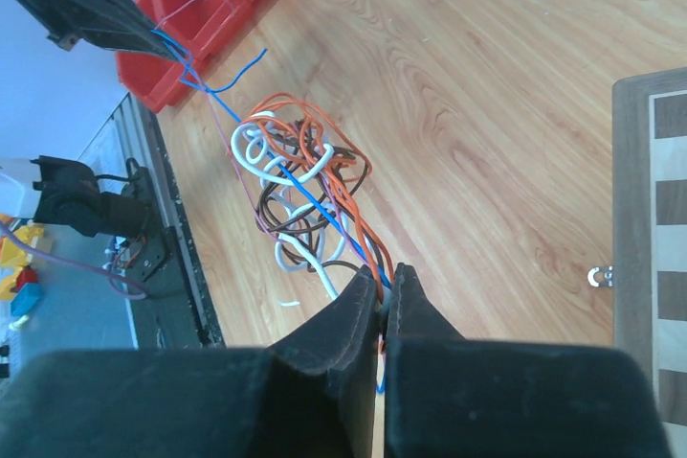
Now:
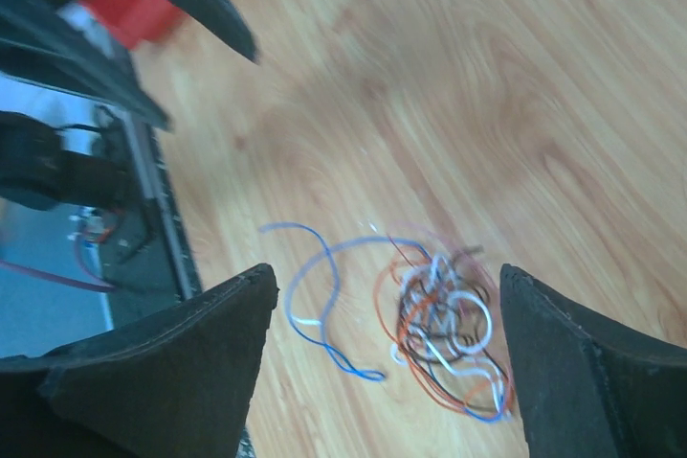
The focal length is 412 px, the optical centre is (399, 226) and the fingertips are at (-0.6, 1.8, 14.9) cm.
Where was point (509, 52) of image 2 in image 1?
[427, 83]
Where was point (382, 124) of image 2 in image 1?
[341, 144]
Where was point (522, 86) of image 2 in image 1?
[437, 105]
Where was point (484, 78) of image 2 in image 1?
[411, 102]
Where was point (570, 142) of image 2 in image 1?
[470, 139]
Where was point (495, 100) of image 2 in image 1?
[418, 117]
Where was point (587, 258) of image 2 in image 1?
[485, 220]
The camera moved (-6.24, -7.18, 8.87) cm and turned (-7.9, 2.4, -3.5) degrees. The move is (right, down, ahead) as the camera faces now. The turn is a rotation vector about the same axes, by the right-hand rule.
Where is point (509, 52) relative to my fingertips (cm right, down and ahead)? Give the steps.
In image 1: (427, 83)
Lens distortion: small
Without the rotation = (427, 83) rotated by (7.9, -2.4, 3.5) degrees = (422, 18)
Disparity in x = 422 - 509 = -87 px
Pixels from centre = 422 - 399 = 23 px
Depth = (focal length * move right - pixels from centre * move ahead) / disparity = (412 * (-6.24) - 23 * 8.87) / (-87) = (-2570.88 - 204.01) / (-87) = -2774.89 / (-87) = 31.9 cm
Right of the camera ~ 8.6 cm
Down from the camera ~ -13.6 cm
From the fingertips = (right, down, depth) - fingertips = (8.6, -13.6, 31.9) - (-0.6, 1.8, 14.9) = (9.2, -15.4, 17.0) cm
Is that point where the fingertips would close? no
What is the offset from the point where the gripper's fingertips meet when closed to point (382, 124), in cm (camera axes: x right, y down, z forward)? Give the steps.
In image 1: (341, 144)
Lens distortion: small
Without the rotation = (341, 144) rotated by (7.9, -2.4, 3.5) degrees = (328, 78)
Disparity in x = 328 - 382 = -54 px
Pixels from centre = 328 - 399 = -71 px
Depth = (focal length * move right - pixels from centre * move ahead) / disparity = (412 * (-6.24) - (-71) * 8.87) / (-54) = (-2570.88 - (-629.77)) / (-54) = -1941.11 / (-54) = 35.9 cm
Right of the camera = (x - centre x) * depth / focal length = (382 - 399) * 35.9 / 412 = -1.5 cm
Down from the camera = (y - centre y) * depth / focal length = (124 - 226) * 35.9 / 412 = -8.9 cm
From the fingertips = (right, down, depth) - fingertips = (-1.5, -8.9, 35.9) - (-0.6, 1.8, 14.9) = (-0.9, -10.7, 21.0) cm
Is that point where the fingertips would close? no
